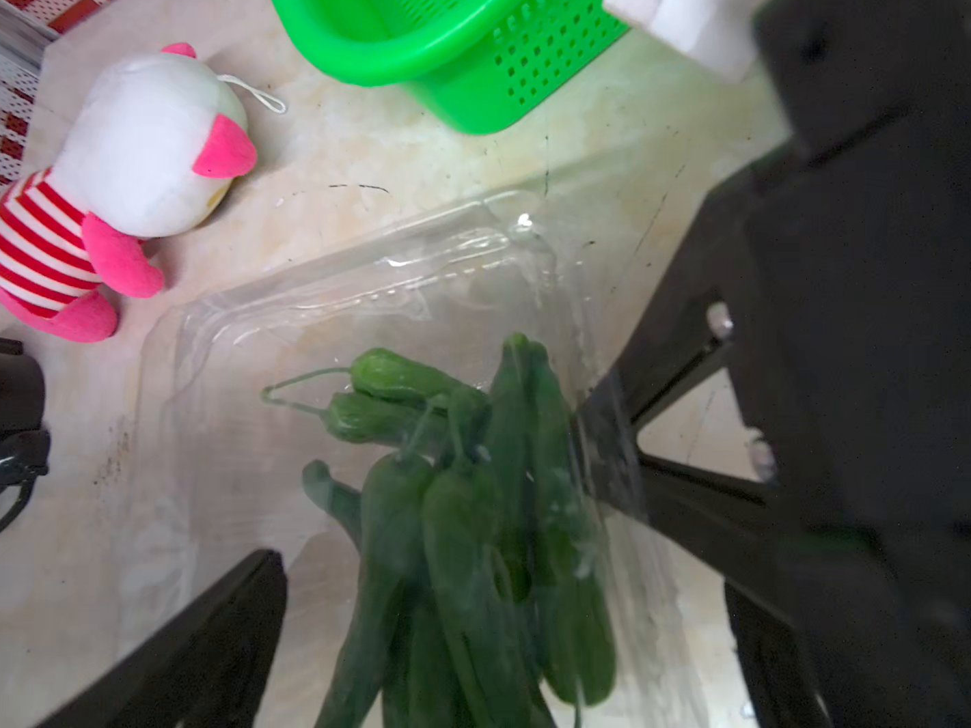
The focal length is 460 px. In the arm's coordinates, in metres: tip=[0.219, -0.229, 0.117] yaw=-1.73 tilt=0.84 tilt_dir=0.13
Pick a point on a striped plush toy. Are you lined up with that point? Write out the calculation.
Striped plush toy: pixel (158, 149)
Spot straight below the gripper: (580, 526)
Gap right in the picture ≈ -0.225 m
Gap up in the picture ≈ 0.188 m
Picture right, in the arm's axes = (cos(yaw), sin(yaw)) = (cos(-1.73), sin(-1.73)) = (-0.159, -0.987)
Picture up, in the arm's axes = (-sin(yaw), cos(yaw)) = (0.987, -0.159)
Move = gap right × picture right + gap up × picture up = -0.225 × (-0.159, -0.987) + 0.188 × (0.987, -0.159) = (0.221, 0.192) m
Goal = tip + move = (0.219, -0.229) + (0.221, 0.192) = (0.440, -0.037) m
Length of the move = √(0.221² + 0.192²) = 0.293 m
Lined up (within 0.02 m)? 0.293 ≥ 0.02, so no
